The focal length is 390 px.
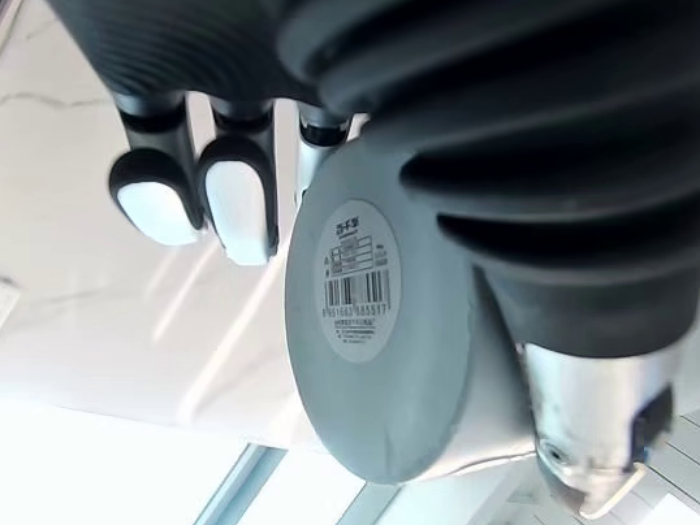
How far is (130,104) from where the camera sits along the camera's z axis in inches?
3.51

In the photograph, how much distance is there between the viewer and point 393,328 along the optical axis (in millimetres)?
91

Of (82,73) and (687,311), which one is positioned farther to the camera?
(82,73)

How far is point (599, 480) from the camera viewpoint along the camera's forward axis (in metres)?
0.079

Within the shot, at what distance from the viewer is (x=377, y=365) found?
9.6 centimetres

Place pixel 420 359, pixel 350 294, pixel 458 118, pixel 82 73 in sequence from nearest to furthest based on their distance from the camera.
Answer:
pixel 458 118 < pixel 420 359 < pixel 350 294 < pixel 82 73

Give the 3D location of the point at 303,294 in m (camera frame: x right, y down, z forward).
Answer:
(-0.015, 0.010, 0.125)

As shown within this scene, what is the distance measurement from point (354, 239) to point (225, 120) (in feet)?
0.145

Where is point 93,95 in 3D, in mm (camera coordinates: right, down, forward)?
(-487, -317, 747)

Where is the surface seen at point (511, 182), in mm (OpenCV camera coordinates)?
(23, -12, 56)

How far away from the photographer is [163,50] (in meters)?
0.067

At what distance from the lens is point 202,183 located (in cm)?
10.7

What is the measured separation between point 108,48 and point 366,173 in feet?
0.190

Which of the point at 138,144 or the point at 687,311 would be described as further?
the point at 138,144

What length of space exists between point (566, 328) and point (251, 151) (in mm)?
83

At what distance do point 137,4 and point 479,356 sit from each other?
8.2 cm

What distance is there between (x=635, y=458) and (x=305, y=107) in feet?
0.383

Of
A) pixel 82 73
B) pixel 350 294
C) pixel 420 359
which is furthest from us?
pixel 82 73

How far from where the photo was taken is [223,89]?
0.247 feet

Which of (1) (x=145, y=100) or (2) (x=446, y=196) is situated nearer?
(2) (x=446, y=196)

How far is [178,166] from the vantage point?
0.349ft

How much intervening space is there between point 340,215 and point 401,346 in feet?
0.133

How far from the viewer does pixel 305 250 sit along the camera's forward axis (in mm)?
126
